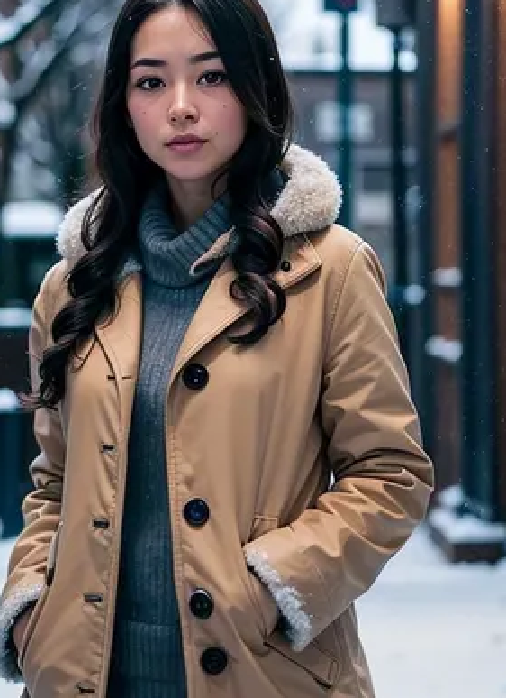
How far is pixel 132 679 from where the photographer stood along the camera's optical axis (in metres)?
2.29

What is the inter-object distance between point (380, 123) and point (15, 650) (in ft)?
105

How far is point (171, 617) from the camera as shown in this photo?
228cm

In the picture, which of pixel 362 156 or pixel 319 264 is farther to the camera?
pixel 362 156

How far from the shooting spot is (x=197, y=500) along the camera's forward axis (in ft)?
7.34

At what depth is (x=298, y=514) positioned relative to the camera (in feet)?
7.63

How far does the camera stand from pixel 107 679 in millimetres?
2264

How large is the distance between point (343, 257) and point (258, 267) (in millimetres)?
124

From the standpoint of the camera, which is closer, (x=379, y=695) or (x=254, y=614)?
(x=254, y=614)

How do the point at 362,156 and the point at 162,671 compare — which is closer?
the point at 162,671

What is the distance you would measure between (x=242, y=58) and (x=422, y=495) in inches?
26.5

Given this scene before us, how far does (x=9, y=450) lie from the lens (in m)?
10.8

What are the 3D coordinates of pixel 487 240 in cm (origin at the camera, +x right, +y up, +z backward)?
(93, 43, -652)

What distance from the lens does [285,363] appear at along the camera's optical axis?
2277 mm

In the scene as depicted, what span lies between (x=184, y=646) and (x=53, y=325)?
1.76 ft

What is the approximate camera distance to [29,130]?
31.7m

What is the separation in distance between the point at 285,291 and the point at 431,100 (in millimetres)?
8025

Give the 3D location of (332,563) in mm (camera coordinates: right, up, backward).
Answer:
(109, -296, -2240)

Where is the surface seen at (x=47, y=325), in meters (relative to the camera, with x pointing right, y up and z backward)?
(-0.32, 0.04, -2.52)

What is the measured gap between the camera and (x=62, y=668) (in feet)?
7.51

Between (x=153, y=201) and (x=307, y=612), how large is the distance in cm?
69

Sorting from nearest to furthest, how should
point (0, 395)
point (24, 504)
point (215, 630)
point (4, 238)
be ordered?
point (215, 630)
point (24, 504)
point (0, 395)
point (4, 238)

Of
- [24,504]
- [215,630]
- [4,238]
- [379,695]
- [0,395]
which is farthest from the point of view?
[4,238]
